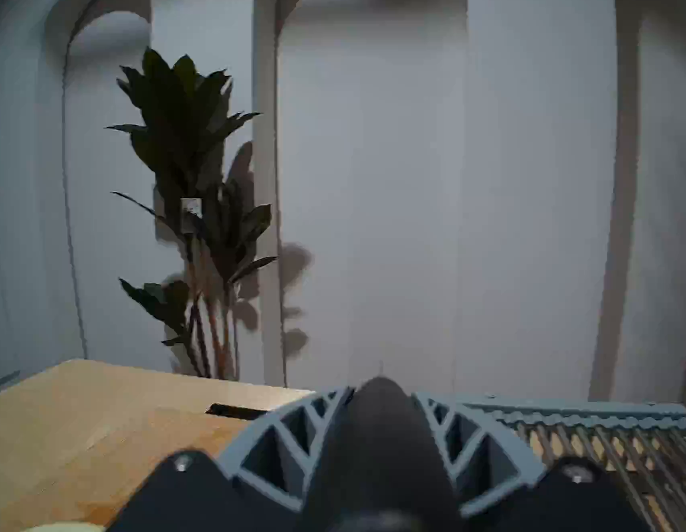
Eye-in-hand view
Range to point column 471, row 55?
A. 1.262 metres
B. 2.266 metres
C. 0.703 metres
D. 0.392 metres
A
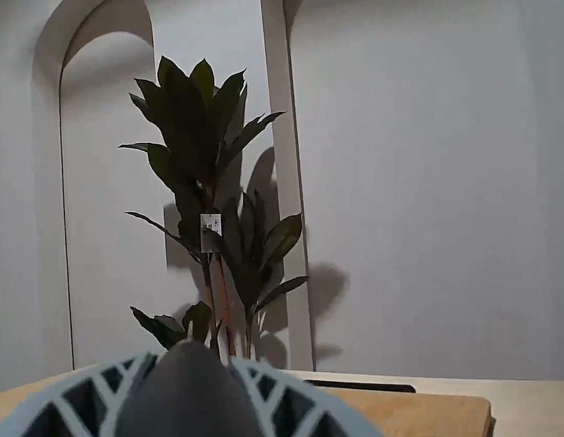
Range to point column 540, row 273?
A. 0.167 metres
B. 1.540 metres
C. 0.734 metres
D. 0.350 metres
B
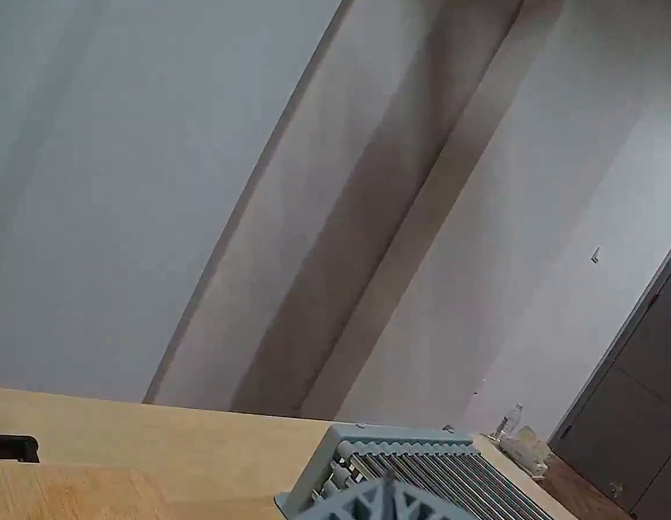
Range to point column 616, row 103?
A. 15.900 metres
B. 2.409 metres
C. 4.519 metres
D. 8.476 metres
B
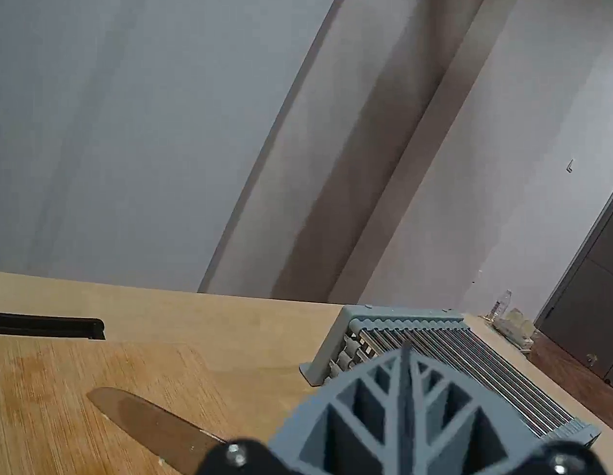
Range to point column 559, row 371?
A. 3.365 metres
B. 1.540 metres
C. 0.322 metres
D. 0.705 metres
A
